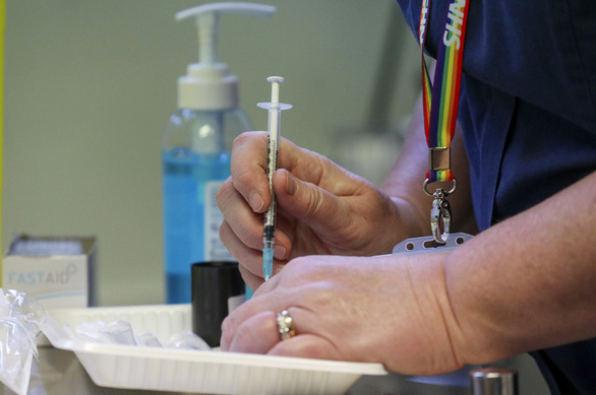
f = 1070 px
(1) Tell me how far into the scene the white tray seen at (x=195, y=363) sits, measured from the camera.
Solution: About 565 mm
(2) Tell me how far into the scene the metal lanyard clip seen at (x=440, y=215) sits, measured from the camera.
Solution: About 694 mm
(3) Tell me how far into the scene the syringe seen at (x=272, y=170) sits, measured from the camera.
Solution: About 722 mm
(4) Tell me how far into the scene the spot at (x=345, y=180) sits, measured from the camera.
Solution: About 770 mm
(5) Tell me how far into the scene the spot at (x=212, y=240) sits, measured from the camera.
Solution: About 919 mm
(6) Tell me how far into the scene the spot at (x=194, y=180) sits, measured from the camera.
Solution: About 964 mm
